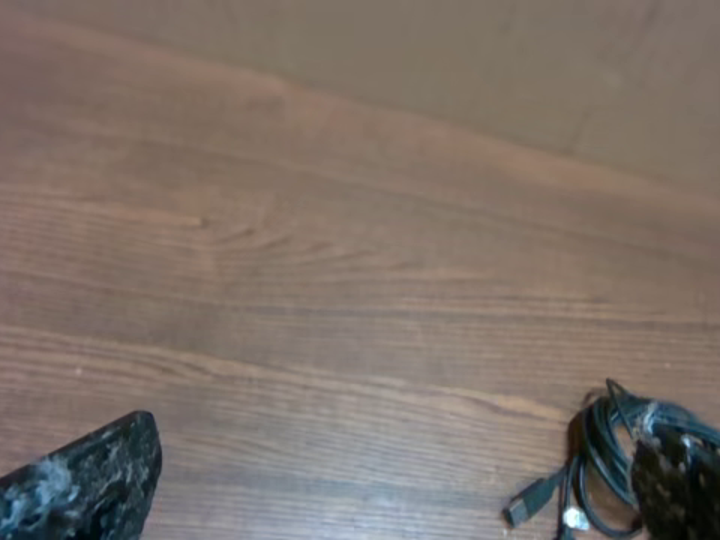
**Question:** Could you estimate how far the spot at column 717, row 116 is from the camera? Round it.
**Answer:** 23 in

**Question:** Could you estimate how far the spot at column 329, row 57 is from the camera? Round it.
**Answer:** 22 in

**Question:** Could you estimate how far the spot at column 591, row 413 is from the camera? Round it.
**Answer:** 13 in

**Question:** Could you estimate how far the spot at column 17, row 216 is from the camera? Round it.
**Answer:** 14 in

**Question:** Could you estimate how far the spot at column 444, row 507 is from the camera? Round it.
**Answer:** 11 in

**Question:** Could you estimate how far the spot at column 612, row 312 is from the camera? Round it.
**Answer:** 17 in

